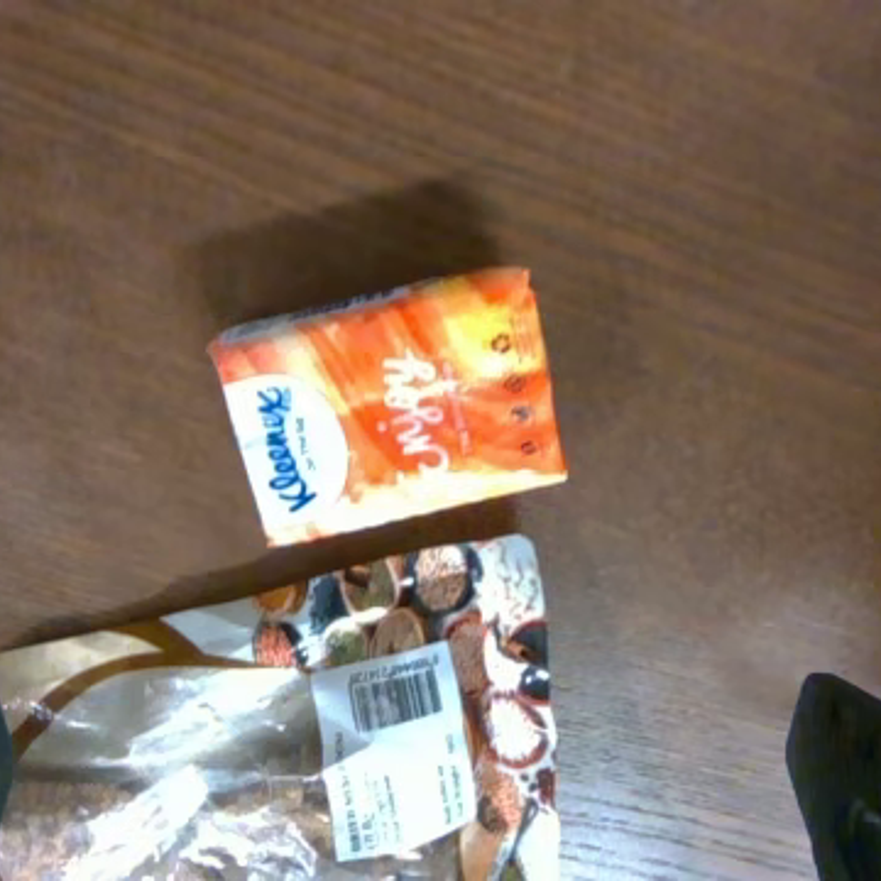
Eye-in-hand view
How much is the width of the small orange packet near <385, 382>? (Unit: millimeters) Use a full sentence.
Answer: The true width of the small orange packet near <385, 382> is 52 mm.
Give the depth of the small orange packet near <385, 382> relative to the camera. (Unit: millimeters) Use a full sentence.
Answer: The small orange packet near <385, 382> appears at a camera distance of 182 mm.
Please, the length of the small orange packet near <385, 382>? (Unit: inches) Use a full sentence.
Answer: Measured along its longest side, the small orange packet near <385, 382> is about 2.9 in.
